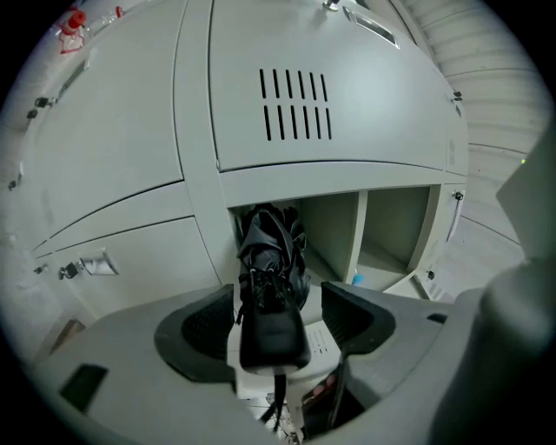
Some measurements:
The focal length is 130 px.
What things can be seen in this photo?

There are pale metal lockers with doors and vents, open compartments, a crumpled black item, and parts of a gripper.

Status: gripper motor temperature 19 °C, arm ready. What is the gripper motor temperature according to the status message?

The gripper motor temperature is 19 °C.

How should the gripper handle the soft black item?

Grip it gently but firmly, and avoid snagging it.

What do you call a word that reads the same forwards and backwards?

A palindrome.

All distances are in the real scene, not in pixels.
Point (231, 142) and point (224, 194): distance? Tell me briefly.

About 4.0cm, straight-line.

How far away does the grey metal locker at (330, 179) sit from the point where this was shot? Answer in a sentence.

That's 11.1cm.

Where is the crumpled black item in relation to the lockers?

It is in front of an open compartment in the lockers.

